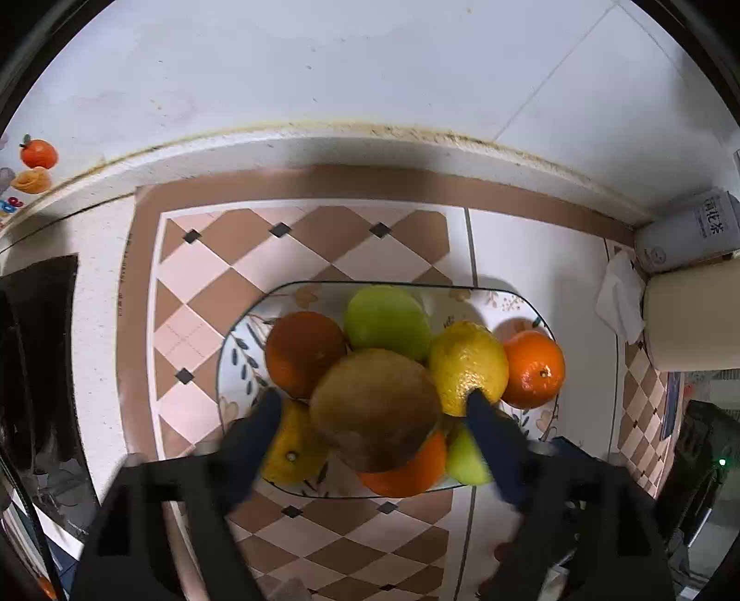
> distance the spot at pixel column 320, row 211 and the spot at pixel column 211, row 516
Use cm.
Roughly 22.6 cm in a straight line.
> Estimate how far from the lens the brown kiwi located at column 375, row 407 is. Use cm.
The depth is 11.6 cm.
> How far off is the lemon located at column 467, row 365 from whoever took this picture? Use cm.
Depth: 16.2 cm.
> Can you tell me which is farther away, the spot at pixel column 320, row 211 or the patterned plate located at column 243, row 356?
The spot at pixel column 320, row 211 sits farther back.
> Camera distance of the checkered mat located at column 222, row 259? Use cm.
The camera is 21.1 cm from the checkered mat located at column 222, row 259.
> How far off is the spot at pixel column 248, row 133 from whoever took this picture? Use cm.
18.1 cm.
